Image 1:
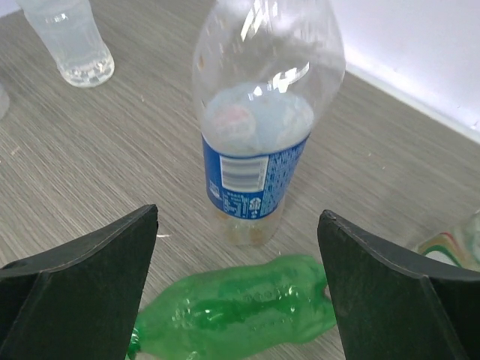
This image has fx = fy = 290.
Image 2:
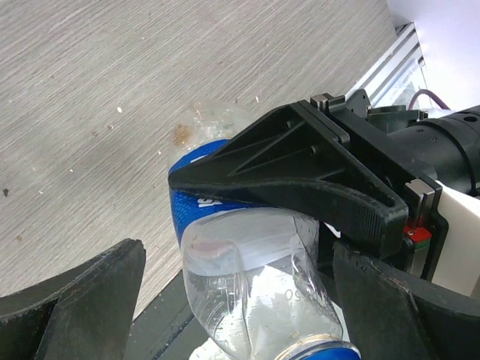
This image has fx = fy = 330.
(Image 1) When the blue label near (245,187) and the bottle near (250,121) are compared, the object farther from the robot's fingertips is the bottle.
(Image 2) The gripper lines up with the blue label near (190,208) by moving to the left.
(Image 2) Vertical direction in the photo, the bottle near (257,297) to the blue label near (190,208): up.
